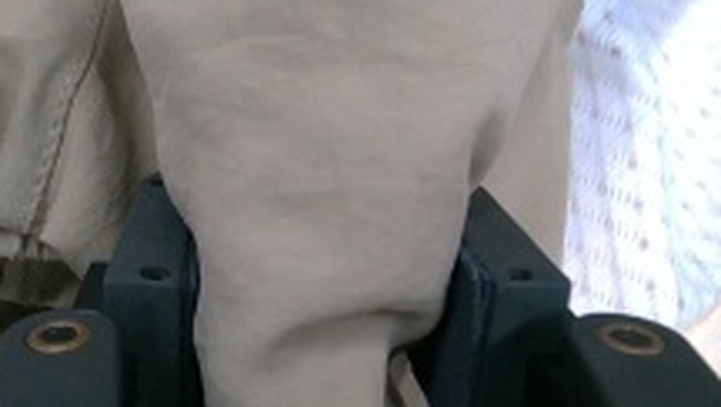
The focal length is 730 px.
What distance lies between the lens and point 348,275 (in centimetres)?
7.3

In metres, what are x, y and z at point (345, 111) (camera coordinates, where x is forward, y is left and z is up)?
(0.074, 0.002, 0.009)

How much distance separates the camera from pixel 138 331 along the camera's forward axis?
71 millimetres

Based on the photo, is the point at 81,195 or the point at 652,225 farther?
the point at 652,225

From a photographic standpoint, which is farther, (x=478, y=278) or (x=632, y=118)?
(x=632, y=118)

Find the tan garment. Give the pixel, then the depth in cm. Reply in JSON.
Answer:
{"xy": [288, 78], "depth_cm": 7.4}

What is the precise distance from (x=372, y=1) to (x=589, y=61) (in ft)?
0.355

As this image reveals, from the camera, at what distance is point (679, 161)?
0.168 meters

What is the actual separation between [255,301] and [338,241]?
0.034ft

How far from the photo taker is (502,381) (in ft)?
0.257

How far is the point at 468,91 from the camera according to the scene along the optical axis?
3.15 inches

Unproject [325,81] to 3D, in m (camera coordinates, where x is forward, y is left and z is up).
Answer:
(0.074, 0.004, 0.012)

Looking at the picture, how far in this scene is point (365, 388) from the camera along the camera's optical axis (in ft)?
0.240

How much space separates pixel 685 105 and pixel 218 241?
13.6cm

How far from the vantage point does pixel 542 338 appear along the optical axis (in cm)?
7.9

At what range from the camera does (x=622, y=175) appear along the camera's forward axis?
16.4cm

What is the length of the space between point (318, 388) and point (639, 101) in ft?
0.414

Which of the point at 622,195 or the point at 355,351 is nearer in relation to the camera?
the point at 355,351
